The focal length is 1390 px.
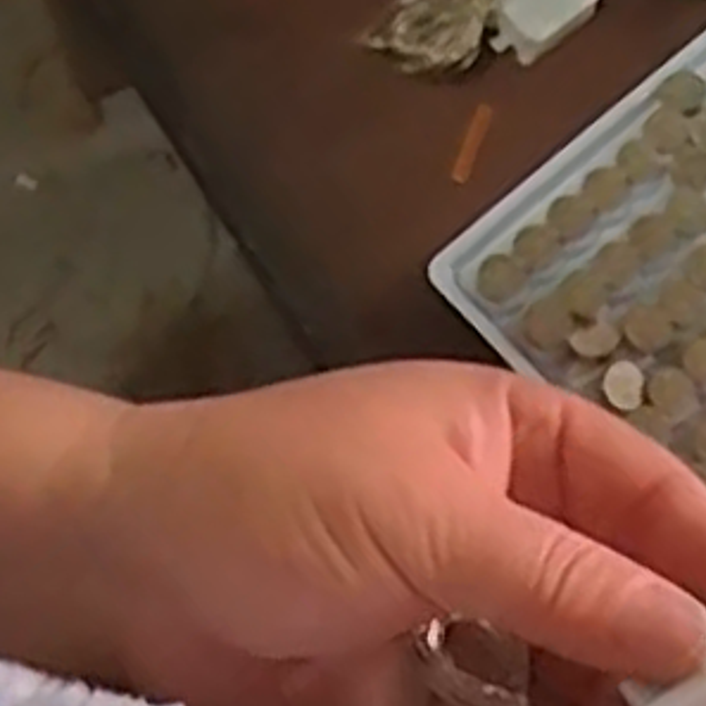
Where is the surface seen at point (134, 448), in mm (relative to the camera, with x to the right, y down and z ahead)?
(-40, 17, 252)

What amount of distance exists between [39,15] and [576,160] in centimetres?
86.4

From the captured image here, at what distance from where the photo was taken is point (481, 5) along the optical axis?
0.352 metres

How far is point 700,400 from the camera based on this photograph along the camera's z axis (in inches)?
12.89

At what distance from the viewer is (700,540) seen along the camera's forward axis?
0.245 metres

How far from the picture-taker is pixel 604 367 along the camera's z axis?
0.329 metres

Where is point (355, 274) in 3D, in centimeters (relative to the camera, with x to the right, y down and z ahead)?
(0.1, -1.9, 34.2)

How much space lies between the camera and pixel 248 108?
1.163ft

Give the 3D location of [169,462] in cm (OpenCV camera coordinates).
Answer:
(-3.2, 1.9, 24.5)

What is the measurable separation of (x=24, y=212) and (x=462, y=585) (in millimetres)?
978

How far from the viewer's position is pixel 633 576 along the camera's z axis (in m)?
0.229

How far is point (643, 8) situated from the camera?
0.375 m

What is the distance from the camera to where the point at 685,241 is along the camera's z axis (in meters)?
0.341

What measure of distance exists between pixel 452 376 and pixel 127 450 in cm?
6.2

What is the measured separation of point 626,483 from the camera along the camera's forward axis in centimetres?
25.3

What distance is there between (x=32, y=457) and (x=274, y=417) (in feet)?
0.151

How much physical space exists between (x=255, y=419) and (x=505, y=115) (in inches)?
5.79

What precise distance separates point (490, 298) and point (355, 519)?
118 mm
